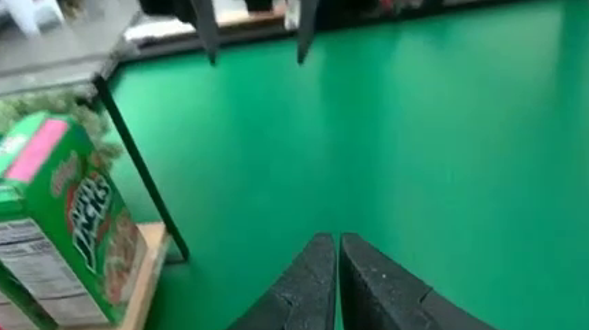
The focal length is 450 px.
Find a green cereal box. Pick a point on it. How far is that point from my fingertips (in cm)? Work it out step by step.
Where the fingertips would meet: at (336, 251), depth ≈ 11.0 cm
Green cereal box: at (40, 203), depth ≈ 22.8 cm
Forward = object depth - fingertip depth = 22.8 - 11.0 = 11.8 cm
Right of the fingertips ≈ -14.2 cm
Down from the fingertips ≈ -0.4 cm
Straight-line distance = √(forward² + right² + down²) = √(11.8² + (-14.2)² + (-0.4)²) = 18.5 cm
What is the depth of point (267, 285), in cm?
35.2
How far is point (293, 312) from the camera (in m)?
0.066
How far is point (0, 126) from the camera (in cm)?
35.1
